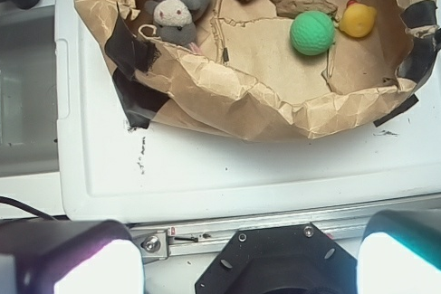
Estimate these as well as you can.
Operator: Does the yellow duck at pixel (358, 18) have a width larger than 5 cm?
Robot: no
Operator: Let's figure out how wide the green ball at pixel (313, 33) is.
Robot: 4.0 cm
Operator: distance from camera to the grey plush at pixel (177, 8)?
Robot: 25.8 cm
